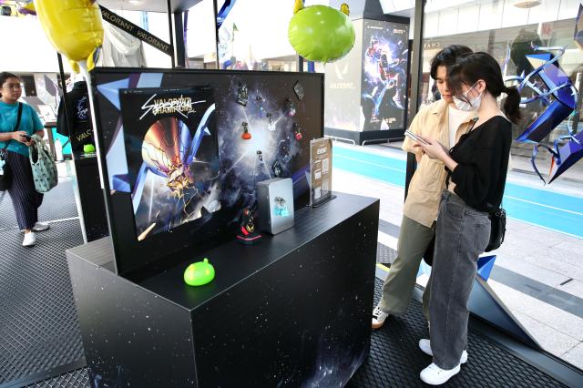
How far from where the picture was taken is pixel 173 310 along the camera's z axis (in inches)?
37.4

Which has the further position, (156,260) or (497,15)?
(497,15)

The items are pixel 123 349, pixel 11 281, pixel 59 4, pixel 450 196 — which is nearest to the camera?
pixel 59 4

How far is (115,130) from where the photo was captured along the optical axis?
0.98 meters

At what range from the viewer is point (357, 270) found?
174cm

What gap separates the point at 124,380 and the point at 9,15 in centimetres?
905

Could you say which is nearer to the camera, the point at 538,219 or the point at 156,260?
the point at 156,260

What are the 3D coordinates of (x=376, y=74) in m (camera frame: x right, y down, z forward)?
(1.90, -2.67, 8.54)

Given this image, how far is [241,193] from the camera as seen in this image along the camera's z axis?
1443mm

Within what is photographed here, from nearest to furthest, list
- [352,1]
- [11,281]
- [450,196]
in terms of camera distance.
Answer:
1. [450,196]
2. [11,281]
3. [352,1]

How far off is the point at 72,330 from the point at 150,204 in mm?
1655

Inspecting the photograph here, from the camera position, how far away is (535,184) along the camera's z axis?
5293mm

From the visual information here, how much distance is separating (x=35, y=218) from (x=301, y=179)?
9.99 ft

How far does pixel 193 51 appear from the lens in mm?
12602

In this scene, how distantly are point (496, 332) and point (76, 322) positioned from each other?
2476 mm

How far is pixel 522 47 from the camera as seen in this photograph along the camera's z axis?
2996mm

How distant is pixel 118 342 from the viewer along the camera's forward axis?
1156 mm

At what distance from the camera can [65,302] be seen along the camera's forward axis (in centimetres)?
255

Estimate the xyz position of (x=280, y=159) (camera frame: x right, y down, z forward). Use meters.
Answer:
(-0.05, -0.14, 1.60)

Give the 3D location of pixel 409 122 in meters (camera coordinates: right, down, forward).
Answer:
(0.74, -0.45, 2.40)

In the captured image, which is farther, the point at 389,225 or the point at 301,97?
the point at 389,225

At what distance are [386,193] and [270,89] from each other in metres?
3.90

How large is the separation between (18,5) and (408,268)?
4.75 metres
